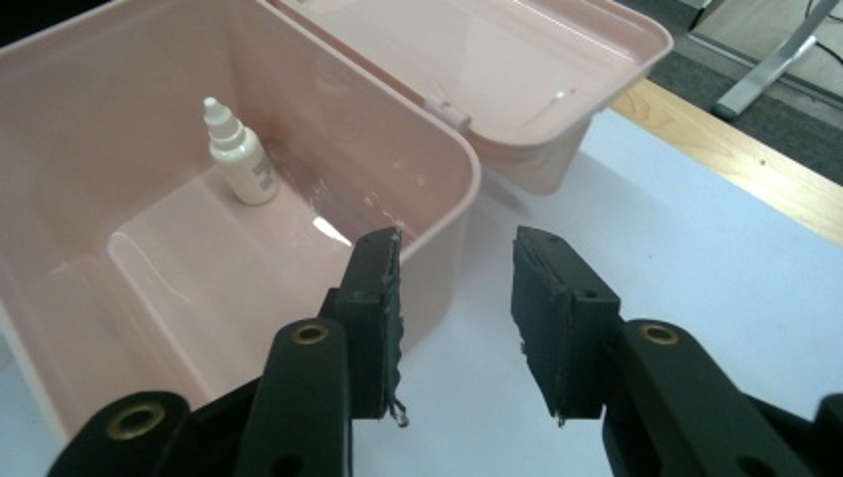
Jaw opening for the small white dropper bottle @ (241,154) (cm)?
roughly 2.9 centimeters
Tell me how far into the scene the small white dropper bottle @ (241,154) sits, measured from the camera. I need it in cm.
roughly 26.7 centimeters
